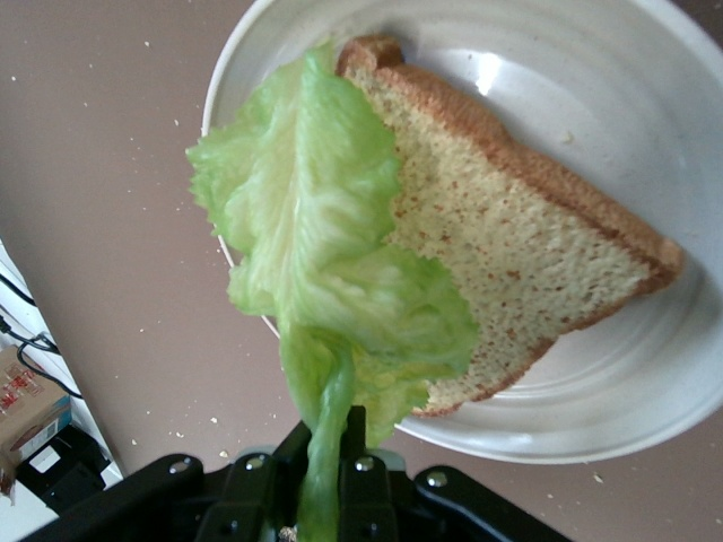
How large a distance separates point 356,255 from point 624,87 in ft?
0.269

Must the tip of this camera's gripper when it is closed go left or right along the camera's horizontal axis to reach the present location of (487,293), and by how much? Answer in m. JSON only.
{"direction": "right", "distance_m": 0.052}

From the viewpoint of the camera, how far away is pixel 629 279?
121mm

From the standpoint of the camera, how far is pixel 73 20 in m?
0.209

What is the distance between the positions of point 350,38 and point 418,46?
20 millimetres

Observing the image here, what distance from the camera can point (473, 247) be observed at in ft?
0.460

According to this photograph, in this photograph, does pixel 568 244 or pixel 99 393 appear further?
pixel 99 393

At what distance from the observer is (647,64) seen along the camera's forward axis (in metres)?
0.098

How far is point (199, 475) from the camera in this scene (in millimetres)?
109

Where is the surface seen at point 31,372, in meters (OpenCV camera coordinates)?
(-0.555, 0.165, 0.721)

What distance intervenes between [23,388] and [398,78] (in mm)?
854

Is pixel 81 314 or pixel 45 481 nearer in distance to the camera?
pixel 81 314

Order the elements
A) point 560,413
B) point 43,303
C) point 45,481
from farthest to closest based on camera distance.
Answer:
point 45,481 > point 43,303 > point 560,413

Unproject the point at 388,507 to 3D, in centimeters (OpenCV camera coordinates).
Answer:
(0.5, 5.1, 9.4)

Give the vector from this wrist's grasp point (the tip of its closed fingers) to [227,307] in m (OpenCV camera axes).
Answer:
(-0.079, -0.037, 0.122)

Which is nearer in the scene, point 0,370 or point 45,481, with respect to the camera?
point 0,370

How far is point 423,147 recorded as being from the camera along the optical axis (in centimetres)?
13.0

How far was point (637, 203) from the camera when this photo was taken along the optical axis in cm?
11.9

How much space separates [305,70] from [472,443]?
0.168m

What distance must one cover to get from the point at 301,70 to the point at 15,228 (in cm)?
41.4

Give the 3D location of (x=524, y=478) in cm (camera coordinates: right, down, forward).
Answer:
(8.5, 10.9, 23.0)

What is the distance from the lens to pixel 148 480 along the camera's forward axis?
0.104 metres

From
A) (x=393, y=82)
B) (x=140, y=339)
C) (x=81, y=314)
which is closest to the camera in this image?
(x=393, y=82)

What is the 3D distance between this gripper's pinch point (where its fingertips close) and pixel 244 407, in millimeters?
225

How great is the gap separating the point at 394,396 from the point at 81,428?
37.93 inches

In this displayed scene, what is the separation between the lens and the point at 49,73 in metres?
0.243

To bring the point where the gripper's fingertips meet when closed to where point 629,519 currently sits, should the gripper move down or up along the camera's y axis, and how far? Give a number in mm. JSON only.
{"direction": "down", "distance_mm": 59}
